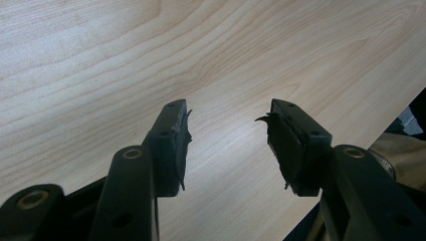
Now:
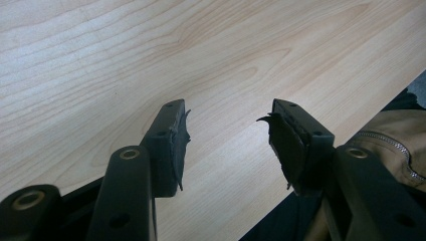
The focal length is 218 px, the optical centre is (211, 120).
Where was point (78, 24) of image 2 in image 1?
[98, 62]
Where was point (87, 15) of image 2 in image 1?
[107, 53]
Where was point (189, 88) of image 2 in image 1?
[206, 126]
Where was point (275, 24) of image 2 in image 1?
[286, 60]
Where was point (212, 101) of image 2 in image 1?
[228, 139]
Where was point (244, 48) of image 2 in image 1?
[258, 84]
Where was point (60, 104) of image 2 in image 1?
[78, 148]
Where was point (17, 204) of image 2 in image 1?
on the gripper
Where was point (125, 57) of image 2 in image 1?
[144, 96]
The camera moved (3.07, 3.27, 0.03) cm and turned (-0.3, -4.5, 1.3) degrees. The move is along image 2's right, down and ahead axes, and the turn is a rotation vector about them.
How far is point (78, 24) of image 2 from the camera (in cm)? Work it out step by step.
Same point in image 1: (98, 62)
Lens distortion: small
With the camera's turn undone = (98, 62) rotated by (0.3, 4.5, -1.3) degrees = (118, 65)
Disparity in y = 65 - 24 = 41 px
Pixels from centre = 65 - 120 = -55 px
Depth = (focal length * move down - pixels from centre * move ahead) / disparity = (218 * 3.27 - (-55) * 0.03) / 41 = (712.86 - (-1.65)) / 41 = 714.51 / 41 = 17.4 cm
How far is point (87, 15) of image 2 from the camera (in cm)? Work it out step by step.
Same point in image 1: (107, 53)
Lens distortion: small
With the camera's turn undone = (107, 53) rotated by (0.3, 4.5, -1.3) degrees = (126, 56)
Disparity in y = 56 - 15 = 41 px
Pixels from centre = 56 - 120 = -64 px
Depth = (focal length * move down - pixels from centre * move ahead) / disparity = (218 * 3.27 - (-64) * 0.03) / 41 = (712.86 - (-1.92)) / 41 = 714.78 / 41 = 17.4 cm
